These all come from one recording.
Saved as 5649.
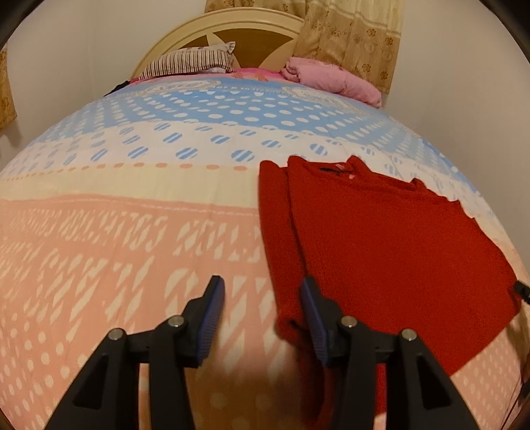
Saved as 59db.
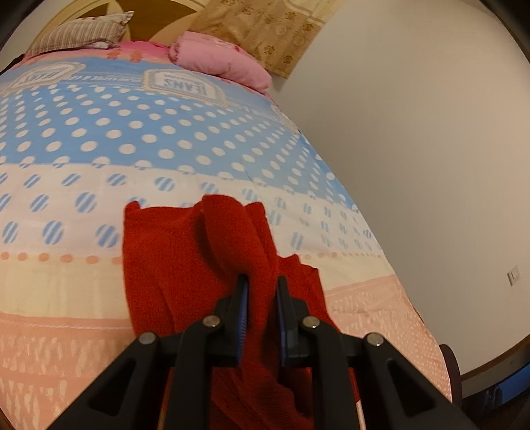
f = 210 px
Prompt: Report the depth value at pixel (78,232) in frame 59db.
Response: The distance from the camera to pixel (78,232) in frame 59db comes out to 17 cm.

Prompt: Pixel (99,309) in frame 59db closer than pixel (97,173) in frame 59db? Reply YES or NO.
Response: YES.

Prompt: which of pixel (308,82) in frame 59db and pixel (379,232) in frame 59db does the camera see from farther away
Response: Looking at pixel (308,82) in frame 59db and pixel (379,232) in frame 59db, the one further back is pixel (308,82) in frame 59db.

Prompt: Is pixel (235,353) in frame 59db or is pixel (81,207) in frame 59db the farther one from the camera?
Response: Checking pixel (235,353) in frame 59db against pixel (81,207) in frame 59db, the farther from the camera turns out to be pixel (81,207) in frame 59db.

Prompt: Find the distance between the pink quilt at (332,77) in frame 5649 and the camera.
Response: The distance from the camera to the pink quilt at (332,77) in frame 5649 comes out to 93 cm.

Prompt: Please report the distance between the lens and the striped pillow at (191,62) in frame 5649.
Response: Relative to the camera, the striped pillow at (191,62) in frame 5649 sits at a depth of 99 cm.

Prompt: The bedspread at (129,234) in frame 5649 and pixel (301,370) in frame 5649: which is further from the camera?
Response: Of the bedspread at (129,234) in frame 5649 and pixel (301,370) in frame 5649, the one farther from the camera is the bedspread at (129,234) in frame 5649.

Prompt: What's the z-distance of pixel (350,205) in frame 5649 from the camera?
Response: Along the camera's viewing axis, pixel (350,205) in frame 5649 is 20 cm out.

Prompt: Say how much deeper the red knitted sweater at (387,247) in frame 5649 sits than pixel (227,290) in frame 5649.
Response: The red knitted sweater at (387,247) in frame 5649 sits deeper in the scene than pixel (227,290) in frame 5649, by 3 cm.

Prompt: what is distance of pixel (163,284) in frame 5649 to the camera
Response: The image puts pixel (163,284) in frame 5649 at a depth of 13 cm.

